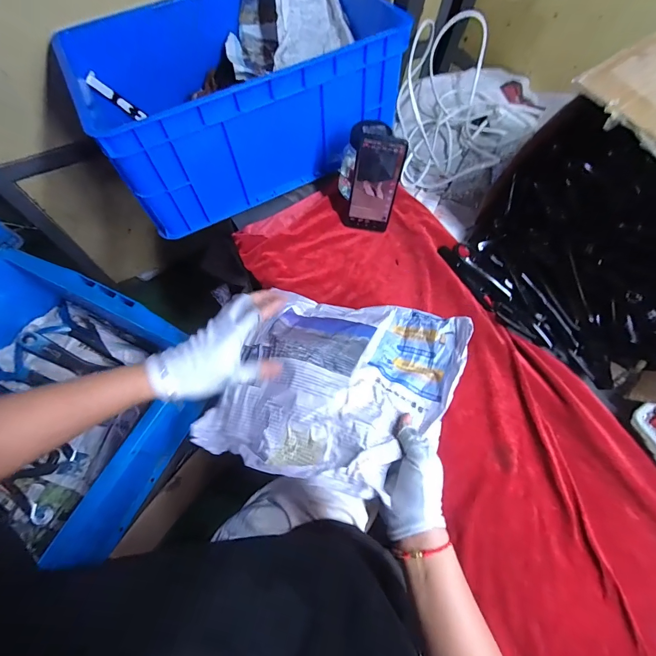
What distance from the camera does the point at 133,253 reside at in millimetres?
1114

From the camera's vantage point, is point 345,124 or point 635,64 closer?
point 635,64

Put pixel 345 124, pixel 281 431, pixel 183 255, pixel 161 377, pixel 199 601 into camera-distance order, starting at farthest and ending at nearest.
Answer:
pixel 183 255
pixel 345 124
pixel 281 431
pixel 161 377
pixel 199 601

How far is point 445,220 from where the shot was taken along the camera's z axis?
0.682m

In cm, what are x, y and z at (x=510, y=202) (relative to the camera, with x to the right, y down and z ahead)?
(31.1, -21.4, 58.8)

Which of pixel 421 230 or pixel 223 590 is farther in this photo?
pixel 421 230

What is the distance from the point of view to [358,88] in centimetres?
58.2

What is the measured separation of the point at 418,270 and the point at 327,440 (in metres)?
0.368

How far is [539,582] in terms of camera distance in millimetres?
462

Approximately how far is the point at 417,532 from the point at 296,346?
0.817 ft

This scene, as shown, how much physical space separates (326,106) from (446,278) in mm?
354

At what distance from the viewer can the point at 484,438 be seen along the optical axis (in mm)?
526

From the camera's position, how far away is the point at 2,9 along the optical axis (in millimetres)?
574

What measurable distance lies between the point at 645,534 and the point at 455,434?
0.965 ft

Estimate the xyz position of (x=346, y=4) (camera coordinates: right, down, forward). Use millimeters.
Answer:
(35, -606, 647)

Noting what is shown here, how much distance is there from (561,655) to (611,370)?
0.409 metres

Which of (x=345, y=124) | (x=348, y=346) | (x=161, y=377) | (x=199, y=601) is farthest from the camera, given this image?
(x=345, y=124)

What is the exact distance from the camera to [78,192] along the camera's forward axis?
83.5 cm

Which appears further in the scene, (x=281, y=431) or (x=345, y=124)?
(x=345, y=124)

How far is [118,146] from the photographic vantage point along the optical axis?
476mm

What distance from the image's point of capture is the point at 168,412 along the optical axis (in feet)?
1.563

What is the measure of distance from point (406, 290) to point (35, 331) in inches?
25.30

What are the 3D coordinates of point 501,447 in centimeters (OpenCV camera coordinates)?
(26.2, 18.0, 52.2)
